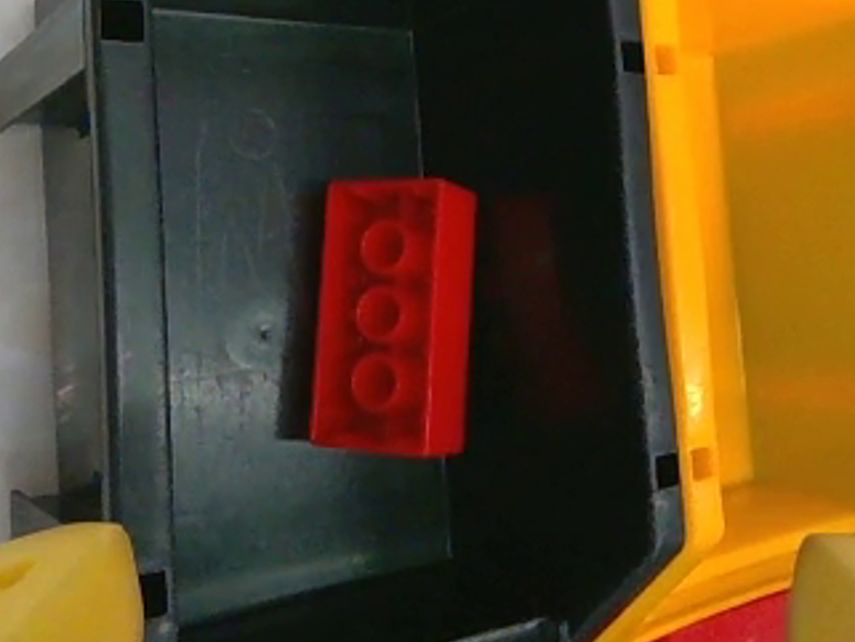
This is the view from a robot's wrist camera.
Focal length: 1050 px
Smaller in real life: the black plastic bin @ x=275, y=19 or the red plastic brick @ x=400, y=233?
red plastic brick

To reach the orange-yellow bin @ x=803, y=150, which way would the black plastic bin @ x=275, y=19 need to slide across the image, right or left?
right

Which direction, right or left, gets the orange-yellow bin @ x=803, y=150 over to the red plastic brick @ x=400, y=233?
left

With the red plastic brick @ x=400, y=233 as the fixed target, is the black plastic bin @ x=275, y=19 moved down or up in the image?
down

